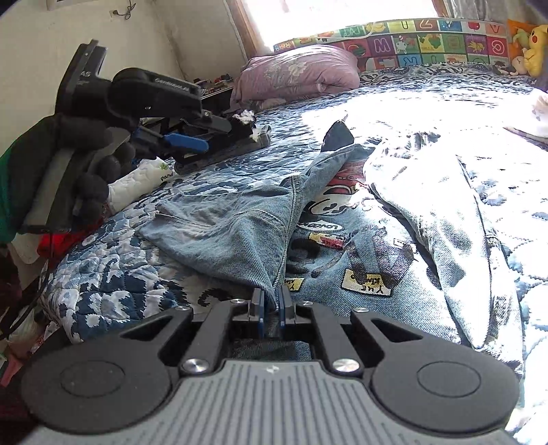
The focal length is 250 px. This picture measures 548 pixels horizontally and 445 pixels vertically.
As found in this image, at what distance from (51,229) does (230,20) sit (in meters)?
2.178

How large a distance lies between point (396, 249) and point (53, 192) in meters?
0.277

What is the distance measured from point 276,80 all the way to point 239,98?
9.80 inches

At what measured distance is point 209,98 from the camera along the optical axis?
1553 mm

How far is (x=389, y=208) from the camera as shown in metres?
0.220

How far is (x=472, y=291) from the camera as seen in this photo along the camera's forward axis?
12.0 centimetres

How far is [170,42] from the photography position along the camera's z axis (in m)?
1.771

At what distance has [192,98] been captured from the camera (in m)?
0.211

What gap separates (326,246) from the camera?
212 mm

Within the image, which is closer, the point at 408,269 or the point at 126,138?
the point at 408,269

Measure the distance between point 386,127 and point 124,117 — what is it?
47.5cm

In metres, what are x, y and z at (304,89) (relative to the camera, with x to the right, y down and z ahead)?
(0.179, -0.717, 1.155)

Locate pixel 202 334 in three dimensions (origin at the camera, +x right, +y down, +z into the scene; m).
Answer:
(-0.020, 0.031, 0.071)

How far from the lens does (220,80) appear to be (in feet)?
5.873

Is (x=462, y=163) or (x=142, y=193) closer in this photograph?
(x=462, y=163)

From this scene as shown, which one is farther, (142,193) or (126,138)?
(142,193)

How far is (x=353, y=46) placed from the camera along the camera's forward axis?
4.325ft
